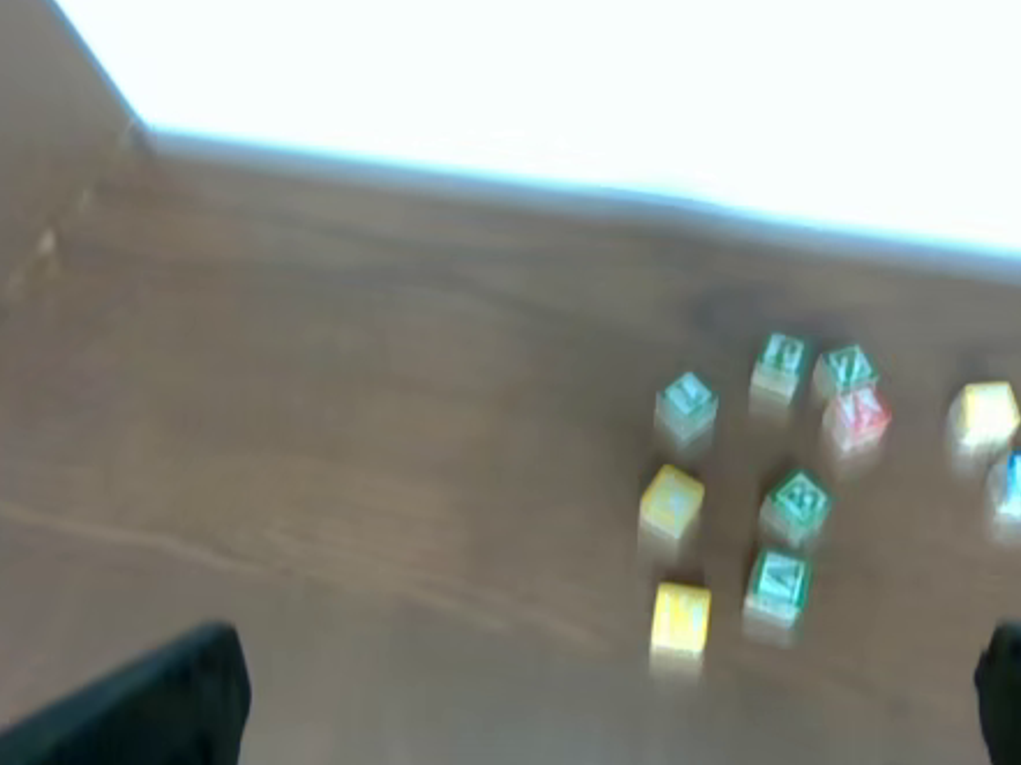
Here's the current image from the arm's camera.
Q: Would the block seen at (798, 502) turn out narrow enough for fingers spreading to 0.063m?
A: yes
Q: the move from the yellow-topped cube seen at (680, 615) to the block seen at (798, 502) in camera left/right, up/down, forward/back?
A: right: 0.074m, up: 0.060m and forward: 0.028m
